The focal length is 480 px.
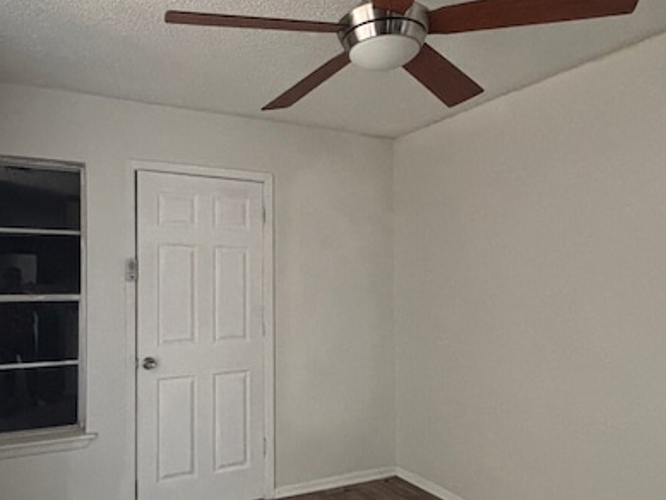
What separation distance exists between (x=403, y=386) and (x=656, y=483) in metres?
1.63

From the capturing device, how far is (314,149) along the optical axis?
11.4 ft

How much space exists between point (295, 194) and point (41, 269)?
168cm

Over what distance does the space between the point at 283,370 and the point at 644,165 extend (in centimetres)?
226

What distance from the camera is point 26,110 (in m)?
2.50

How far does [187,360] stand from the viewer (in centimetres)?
289

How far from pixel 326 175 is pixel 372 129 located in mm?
471

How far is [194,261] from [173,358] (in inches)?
24.5

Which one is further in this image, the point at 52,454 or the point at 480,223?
the point at 480,223

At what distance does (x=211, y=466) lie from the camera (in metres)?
2.91

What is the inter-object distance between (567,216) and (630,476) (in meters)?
1.27

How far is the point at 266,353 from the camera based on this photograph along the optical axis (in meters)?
3.17

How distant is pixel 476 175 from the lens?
319 centimetres

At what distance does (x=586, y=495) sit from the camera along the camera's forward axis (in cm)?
251

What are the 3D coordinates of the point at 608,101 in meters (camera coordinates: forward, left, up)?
(2.54, -1.29, 0.69)

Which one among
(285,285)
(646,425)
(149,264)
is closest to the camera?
(646,425)

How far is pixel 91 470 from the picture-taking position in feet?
8.30

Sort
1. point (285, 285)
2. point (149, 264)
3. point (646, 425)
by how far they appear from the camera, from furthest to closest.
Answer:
point (285, 285) > point (149, 264) > point (646, 425)

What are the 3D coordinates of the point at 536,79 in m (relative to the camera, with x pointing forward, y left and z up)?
(2.82, -1.07, 0.90)

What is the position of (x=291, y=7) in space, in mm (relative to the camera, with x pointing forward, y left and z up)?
(1974, 179, 958)

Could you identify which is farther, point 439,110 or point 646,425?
point 439,110

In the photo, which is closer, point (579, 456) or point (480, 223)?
point (579, 456)

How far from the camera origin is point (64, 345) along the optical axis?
259 cm
